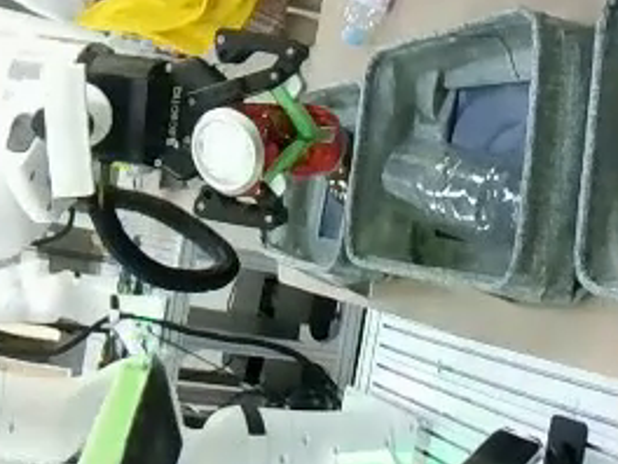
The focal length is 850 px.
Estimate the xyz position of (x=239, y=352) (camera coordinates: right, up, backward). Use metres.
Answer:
(-0.217, -0.376, -2.625)

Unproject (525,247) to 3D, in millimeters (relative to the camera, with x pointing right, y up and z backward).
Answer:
(155, -12, -598)

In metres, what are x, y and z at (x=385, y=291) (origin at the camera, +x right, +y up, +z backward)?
(0.086, -0.069, -0.970)

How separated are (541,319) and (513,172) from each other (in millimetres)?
129

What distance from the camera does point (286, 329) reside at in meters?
2.726

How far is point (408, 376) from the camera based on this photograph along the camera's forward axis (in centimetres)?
116.0

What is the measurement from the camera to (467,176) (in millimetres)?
712

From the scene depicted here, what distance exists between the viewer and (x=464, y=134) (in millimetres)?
844

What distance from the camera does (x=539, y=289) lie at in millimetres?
623

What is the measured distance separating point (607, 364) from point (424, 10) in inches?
21.08

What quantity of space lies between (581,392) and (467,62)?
356mm

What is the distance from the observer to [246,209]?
1.811 feet

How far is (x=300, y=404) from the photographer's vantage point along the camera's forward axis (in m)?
2.693

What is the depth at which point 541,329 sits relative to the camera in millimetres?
690

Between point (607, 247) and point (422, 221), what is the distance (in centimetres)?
32.7

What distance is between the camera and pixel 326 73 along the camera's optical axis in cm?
126.6
